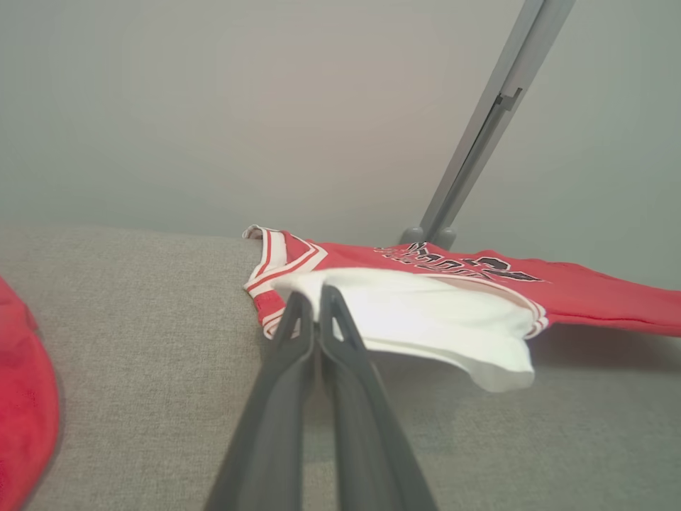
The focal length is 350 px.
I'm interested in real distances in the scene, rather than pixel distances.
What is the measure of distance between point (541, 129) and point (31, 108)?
27.41 inches

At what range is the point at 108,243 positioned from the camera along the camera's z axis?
0.878ft

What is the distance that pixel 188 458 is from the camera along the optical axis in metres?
0.161

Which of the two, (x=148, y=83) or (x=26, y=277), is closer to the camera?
(x=26, y=277)

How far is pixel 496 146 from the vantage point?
1.842 ft

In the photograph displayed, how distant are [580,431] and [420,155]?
0.403m

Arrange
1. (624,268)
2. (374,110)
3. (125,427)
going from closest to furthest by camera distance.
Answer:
(125,427) < (374,110) < (624,268)

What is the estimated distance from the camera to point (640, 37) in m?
0.470

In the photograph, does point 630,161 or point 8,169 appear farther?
point 630,161

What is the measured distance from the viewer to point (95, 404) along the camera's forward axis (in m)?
0.167

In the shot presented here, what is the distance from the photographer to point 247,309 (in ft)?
0.805

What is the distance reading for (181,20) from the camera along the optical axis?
351 mm

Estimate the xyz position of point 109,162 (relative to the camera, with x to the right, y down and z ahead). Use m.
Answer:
(-0.304, -0.122, 0.437)

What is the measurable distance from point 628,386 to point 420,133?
1.243 feet

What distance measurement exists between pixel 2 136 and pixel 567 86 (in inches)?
29.75

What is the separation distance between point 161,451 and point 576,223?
0.789 m

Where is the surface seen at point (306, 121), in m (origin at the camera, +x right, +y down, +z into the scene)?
(-0.046, -0.178, 0.461)

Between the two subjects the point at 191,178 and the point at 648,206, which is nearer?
the point at 191,178

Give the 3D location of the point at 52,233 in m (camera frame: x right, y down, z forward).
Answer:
(-0.230, -0.018, 0.262)

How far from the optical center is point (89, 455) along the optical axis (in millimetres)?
150

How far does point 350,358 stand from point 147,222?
0.527 m

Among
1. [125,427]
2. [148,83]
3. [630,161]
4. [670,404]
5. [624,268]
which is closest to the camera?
[125,427]

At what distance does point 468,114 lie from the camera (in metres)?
0.510
